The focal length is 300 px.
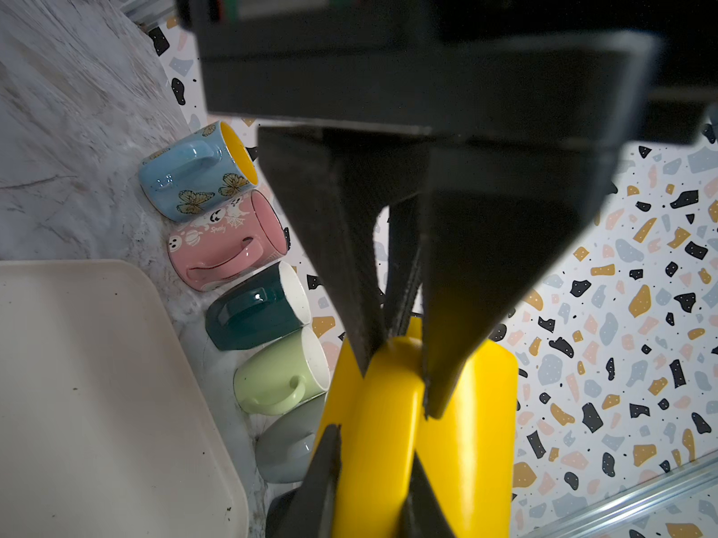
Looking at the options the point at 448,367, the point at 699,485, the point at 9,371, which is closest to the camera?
the point at 448,367

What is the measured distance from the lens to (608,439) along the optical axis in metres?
0.624

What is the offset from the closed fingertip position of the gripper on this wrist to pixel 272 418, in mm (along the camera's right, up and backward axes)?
(-125, -152, -344)

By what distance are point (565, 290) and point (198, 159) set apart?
2.224 feet

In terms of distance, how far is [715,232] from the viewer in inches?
23.77

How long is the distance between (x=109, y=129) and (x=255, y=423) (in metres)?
0.376

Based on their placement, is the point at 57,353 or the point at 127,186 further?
the point at 127,186

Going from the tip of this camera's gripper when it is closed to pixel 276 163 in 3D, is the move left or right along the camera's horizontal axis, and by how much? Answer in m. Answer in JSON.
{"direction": "left", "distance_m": 0.018}

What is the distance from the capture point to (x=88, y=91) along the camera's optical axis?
1.134ft

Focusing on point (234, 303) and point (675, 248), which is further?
point (675, 248)

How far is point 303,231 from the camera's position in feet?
0.225

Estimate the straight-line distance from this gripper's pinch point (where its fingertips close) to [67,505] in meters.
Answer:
0.208

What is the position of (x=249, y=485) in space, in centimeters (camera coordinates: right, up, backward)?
(-12.1, -22.4, -33.9)

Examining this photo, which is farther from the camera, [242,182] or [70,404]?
[242,182]

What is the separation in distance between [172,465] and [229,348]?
13.7cm

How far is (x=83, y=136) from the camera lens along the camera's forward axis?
313mm

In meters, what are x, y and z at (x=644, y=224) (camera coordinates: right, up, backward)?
(0.583, 0.086, -0.606)

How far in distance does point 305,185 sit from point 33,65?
40.9cm

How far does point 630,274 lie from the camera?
609mm

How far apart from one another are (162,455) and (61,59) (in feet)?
1.293

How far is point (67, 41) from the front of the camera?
13.71 inches

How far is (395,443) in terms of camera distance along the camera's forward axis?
0.069 meters

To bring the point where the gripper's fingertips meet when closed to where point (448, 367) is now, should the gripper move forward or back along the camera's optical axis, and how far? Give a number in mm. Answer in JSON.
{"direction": "back", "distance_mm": 25}

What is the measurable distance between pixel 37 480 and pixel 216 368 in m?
0.191

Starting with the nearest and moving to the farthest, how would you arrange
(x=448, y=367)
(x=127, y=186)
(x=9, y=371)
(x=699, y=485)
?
(x=448, y=367), (x=9, y=371), (x=127, y=186), (x=699, y=485)

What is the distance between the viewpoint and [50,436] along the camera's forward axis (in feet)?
0.615

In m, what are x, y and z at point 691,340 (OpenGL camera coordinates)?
(0.688, -0.137, -0.613)
